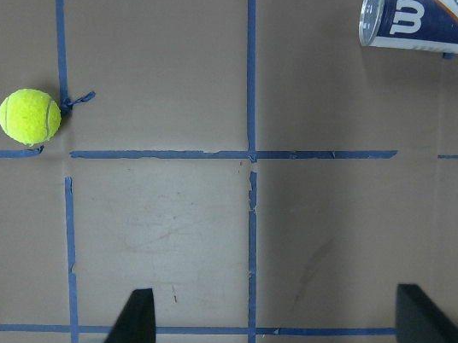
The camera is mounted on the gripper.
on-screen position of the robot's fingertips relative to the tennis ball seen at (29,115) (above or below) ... below
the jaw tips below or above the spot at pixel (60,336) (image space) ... above
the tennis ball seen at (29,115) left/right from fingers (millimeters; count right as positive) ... -258
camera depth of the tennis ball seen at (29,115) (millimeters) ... 454
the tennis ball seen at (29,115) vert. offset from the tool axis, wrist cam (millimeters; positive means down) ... -69
